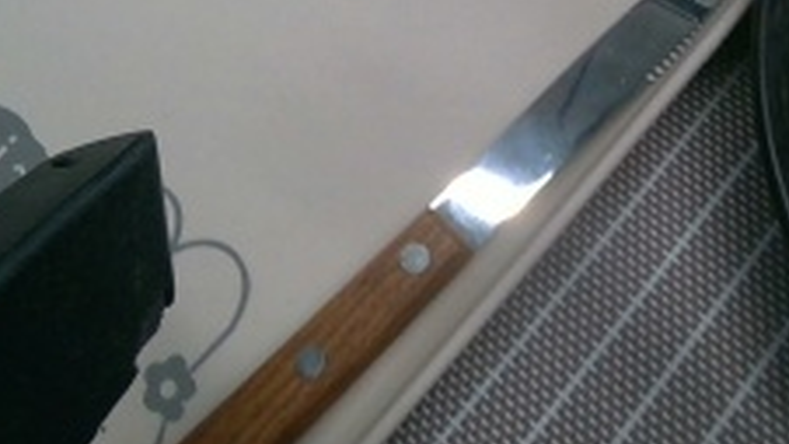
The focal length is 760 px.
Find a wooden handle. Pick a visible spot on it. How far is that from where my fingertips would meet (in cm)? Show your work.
Where the fingertips would meet: at (526, 169), depth ≈ 11.2 cm
Wooden handle: at (312, 368), depth ≈ 14.1 cm
Ahead = object depth − fingertip depth = 14.1 − 11.2 = 2.9 cm
Right of the fingertips ≈ -3.7 cm
Down from the fingertips ≈ 3.9 cm
Straight-line distance = √(ahead² + right² + down²) = √(2.9² + (-3.7)² + 3.9²) = 6.1 cm
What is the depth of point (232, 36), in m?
0.184
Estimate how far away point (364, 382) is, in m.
0.147
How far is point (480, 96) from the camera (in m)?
0.172
